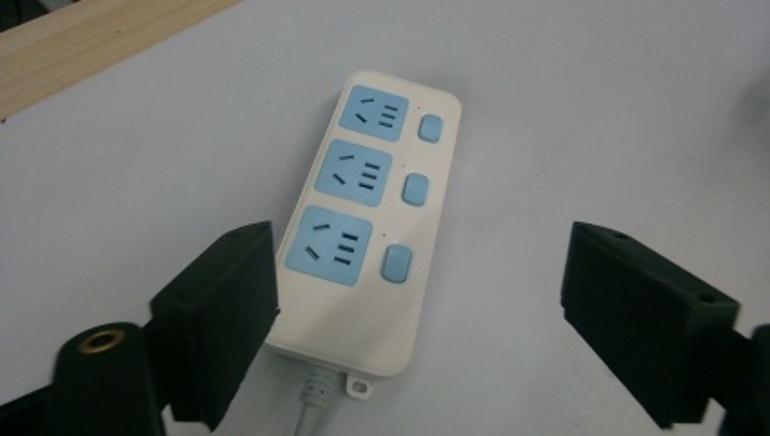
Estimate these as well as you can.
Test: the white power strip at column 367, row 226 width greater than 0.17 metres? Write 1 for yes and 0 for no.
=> 0
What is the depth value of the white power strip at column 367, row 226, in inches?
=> 7.6 inches.
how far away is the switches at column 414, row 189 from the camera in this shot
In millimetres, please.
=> 204 millimetres.
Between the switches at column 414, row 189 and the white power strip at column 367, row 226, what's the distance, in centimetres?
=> 3.2 centimetres.
